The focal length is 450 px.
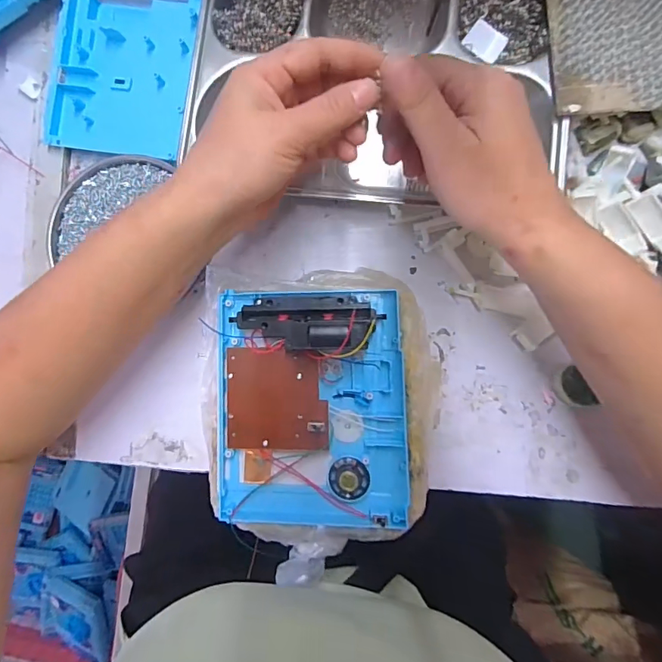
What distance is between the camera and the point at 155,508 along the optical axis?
499mm

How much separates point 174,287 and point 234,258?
0.104 m

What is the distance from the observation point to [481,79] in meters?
0.223

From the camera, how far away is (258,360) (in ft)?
1.098

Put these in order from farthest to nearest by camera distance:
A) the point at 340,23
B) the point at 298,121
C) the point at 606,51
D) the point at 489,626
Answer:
the point at 489,626 > the point at 340,23 > the point at 606,51 > the point at 298,121

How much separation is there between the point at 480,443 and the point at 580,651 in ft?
2.462

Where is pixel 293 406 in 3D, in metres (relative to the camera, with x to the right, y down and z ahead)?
(-0.030, 0.053, 0.335)

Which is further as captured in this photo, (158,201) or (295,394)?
(295,394)

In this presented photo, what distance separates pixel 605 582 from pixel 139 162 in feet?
3.526

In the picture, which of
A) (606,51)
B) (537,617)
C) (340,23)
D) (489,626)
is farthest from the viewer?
(537,617)

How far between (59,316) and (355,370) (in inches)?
7.88

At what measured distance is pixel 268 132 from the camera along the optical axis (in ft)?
0.722

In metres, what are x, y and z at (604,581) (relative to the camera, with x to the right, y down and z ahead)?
(0.490, 0.449, 0.964)

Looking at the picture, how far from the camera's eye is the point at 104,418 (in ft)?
1.241

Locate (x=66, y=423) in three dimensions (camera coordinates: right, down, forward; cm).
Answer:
(-17.4, 5.9, 28.4)

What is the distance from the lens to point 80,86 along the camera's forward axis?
0.352 meters

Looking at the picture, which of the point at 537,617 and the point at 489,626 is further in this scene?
the point at 537,617

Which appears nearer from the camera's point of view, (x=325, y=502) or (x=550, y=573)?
(x=325, y=502)

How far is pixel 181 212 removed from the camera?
22.7 centimetres

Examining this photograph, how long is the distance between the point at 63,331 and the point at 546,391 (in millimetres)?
336

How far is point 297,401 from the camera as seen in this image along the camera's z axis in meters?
0.335

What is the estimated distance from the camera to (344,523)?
33.7 centimetres

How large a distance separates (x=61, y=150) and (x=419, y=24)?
1.076ft
